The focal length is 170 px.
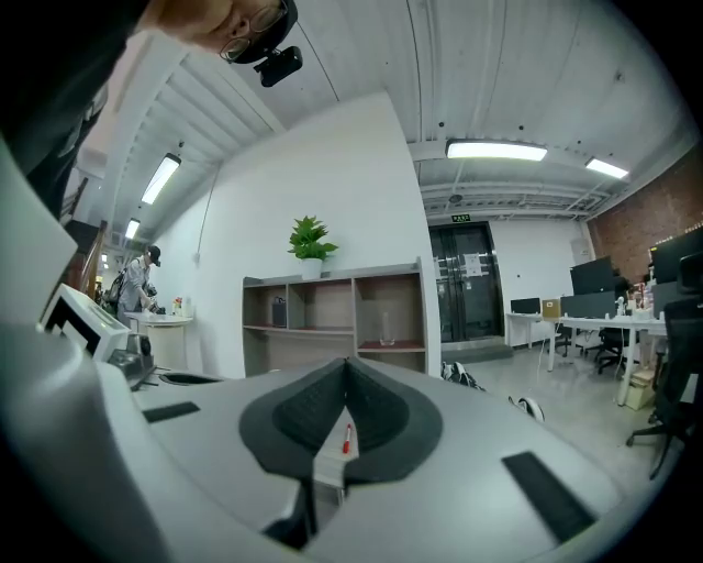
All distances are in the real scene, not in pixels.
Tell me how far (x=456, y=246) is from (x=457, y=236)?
22.4 cm

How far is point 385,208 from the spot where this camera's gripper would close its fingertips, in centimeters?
78.4

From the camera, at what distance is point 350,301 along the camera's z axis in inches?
29.59

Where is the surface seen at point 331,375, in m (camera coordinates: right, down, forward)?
(-0.012, 0.062, 0.096)

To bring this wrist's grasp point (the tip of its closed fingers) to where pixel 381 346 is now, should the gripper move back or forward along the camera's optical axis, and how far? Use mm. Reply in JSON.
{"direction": "forward", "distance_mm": 482}

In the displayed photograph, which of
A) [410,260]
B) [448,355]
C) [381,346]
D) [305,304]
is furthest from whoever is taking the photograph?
[448,355]

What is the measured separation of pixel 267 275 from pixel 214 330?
719 mm

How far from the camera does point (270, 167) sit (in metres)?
1.091

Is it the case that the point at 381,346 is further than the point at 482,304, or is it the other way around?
the point at 482,304

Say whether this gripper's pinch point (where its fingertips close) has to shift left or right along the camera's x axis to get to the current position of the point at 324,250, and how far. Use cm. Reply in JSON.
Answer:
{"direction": "left", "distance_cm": 11.3}

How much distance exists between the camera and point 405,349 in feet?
1.763

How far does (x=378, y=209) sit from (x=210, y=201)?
5.922 feet

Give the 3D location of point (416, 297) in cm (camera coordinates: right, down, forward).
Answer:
(27.9, 8.0, 66.8)

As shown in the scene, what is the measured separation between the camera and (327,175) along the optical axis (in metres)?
0.896

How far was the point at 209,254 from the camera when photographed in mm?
1202

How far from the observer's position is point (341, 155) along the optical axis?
35.15 inches

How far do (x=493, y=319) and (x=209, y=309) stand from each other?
4332mm

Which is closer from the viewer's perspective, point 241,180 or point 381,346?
point 381,346

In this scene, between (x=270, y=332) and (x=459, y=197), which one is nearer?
(x=270, y=332)

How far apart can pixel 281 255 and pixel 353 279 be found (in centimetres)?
51.1

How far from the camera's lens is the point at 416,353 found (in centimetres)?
63.0

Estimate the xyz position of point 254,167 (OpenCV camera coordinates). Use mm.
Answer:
(-840, -968, 1175)

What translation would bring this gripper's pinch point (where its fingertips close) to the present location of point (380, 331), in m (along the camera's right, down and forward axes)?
(0.138, 0.177, 0.588)

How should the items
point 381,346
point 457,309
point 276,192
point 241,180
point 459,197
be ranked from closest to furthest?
point 381,346 → point 276,192 → point 241,180 → point 459,197 → point 457,309

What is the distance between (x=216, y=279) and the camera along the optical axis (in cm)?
110.7

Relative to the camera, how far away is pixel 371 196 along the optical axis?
0.791 metres

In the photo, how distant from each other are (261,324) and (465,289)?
11.414 ft
